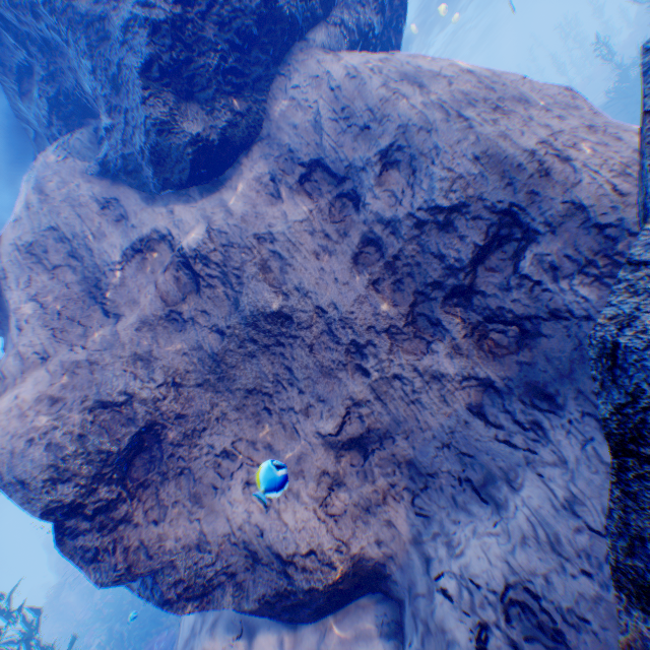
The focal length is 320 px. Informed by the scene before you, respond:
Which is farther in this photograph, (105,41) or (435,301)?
(105,41)

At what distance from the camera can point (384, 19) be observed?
6.26 m

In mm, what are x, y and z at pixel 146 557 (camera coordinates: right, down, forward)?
(-2064, 2687, 3764)

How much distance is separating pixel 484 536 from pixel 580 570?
33.6 inches

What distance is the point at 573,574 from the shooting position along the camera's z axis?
3.21 m

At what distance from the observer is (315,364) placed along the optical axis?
4660mm

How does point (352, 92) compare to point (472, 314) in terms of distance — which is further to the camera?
point (352, 92)

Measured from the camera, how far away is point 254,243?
4895mm

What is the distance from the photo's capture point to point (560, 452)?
3629 mm

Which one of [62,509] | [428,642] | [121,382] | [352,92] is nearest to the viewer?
[428,642]

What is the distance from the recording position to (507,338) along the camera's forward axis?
13.1ft

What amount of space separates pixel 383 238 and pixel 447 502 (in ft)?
11.5

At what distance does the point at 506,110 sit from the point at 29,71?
8336mm

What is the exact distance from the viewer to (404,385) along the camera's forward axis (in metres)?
4.38

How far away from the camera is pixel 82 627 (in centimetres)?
1728

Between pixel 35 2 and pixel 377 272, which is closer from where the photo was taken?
pixel 377 272

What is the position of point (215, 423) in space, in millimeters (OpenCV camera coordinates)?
(-1538, 1381, 4578)

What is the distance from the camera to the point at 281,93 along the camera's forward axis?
543 centimetres

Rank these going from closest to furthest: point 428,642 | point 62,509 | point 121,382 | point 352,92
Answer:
1. point 428,642
2. point 62,509
3. point 121,382
4. point 352,92

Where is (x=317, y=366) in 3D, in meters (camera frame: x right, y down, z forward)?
(-0.11, 0.59, 4.66)

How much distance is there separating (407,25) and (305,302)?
24127mm

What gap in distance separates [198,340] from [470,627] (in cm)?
449

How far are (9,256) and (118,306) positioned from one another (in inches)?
81.2
